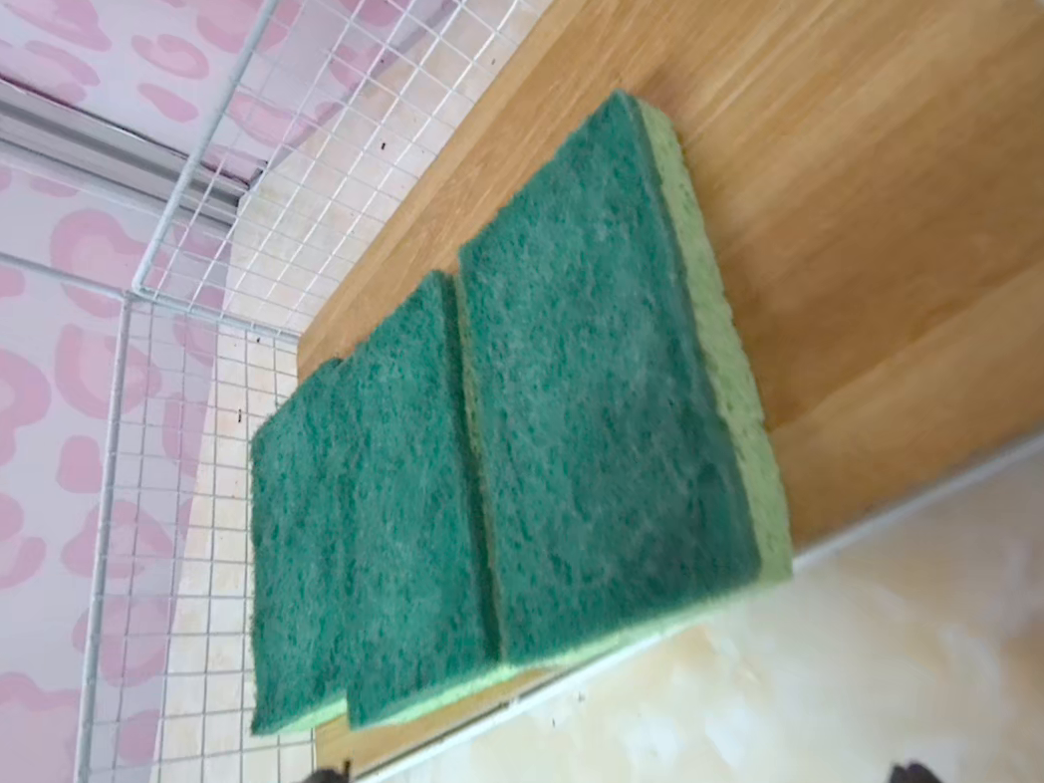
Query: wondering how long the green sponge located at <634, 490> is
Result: The maximum extent of the green sponge located at <634, 490> is roughly 115 mm.
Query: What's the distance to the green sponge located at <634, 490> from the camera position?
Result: Relative to the camera, the green sponge located at <634, 490> sits at a depth of 140 mm.
